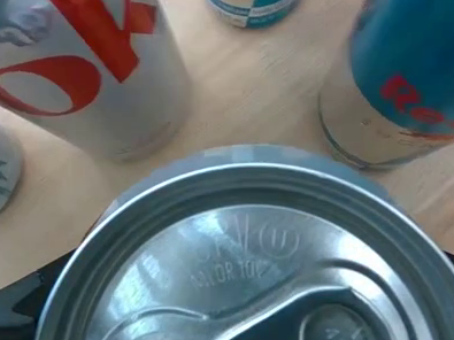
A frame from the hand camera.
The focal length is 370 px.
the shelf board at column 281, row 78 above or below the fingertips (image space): Above.
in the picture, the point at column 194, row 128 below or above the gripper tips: Above.
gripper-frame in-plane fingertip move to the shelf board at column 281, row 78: 2 centimetres right / 4 centimetres up.
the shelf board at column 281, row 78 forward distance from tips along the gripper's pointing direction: 9 centimetres.
